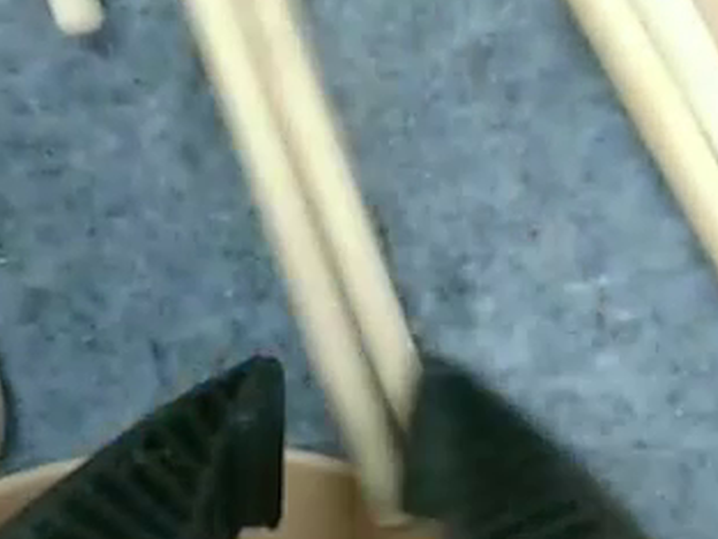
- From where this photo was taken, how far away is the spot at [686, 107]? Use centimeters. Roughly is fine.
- Approx. 11 cm
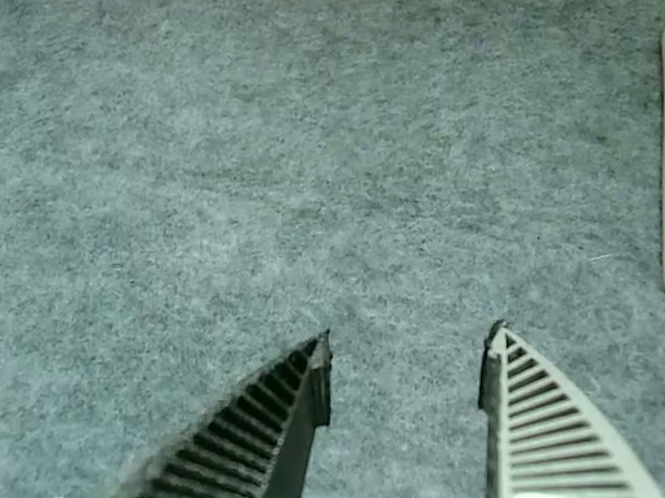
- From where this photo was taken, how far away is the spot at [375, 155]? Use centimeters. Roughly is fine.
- Approx. 22 cm
